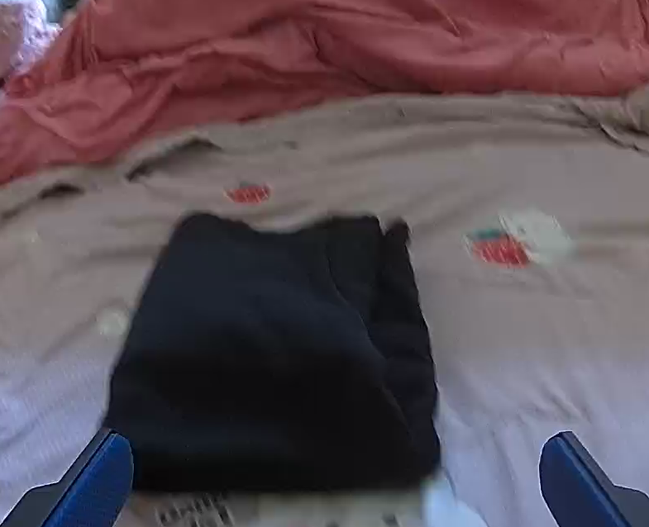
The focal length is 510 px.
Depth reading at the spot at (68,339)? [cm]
approx. 40.9 cm
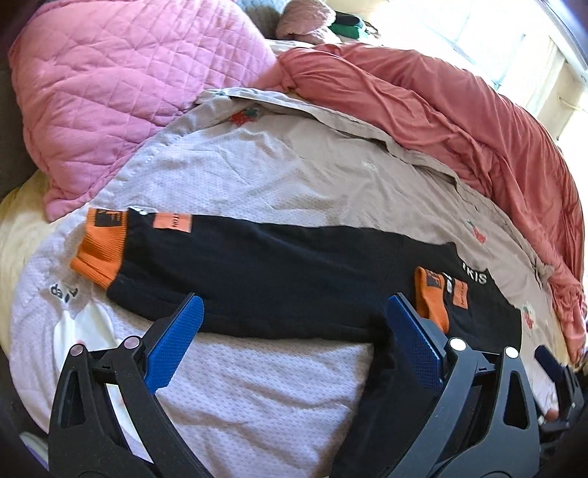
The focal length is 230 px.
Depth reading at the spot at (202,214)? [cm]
approx. 23.7 cm
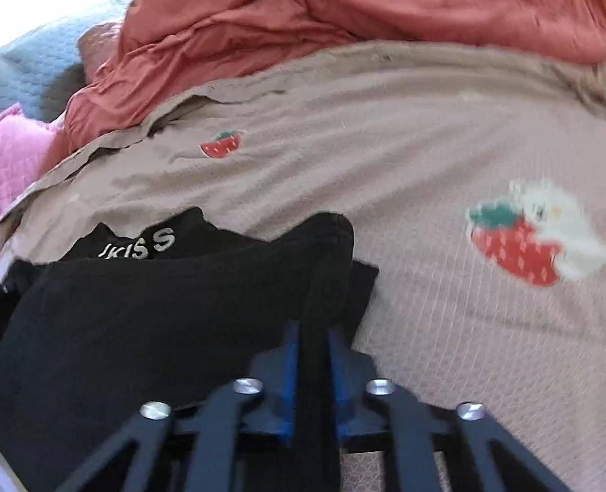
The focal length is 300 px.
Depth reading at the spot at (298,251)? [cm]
approx. 15.2 cm
